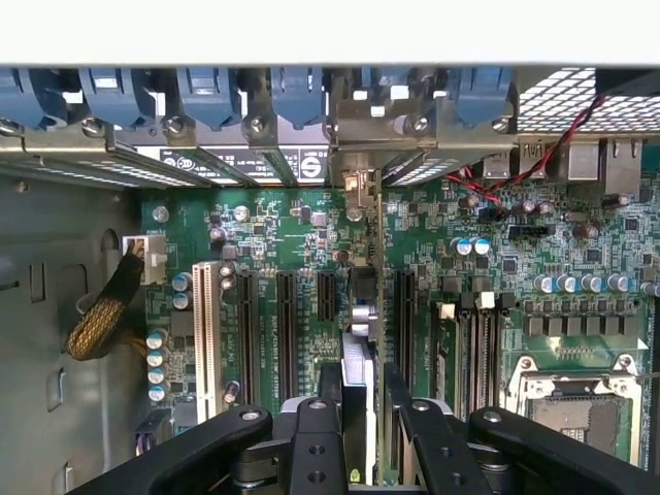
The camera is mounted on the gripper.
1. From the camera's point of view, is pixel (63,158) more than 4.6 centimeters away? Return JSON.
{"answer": true}
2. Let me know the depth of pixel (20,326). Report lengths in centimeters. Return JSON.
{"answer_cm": 13.5}
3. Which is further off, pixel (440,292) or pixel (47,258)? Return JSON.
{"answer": "pixel (440,292)"}
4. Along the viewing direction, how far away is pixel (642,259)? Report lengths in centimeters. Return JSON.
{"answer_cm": 21.7}
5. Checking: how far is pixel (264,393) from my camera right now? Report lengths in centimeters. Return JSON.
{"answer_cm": 21.5}
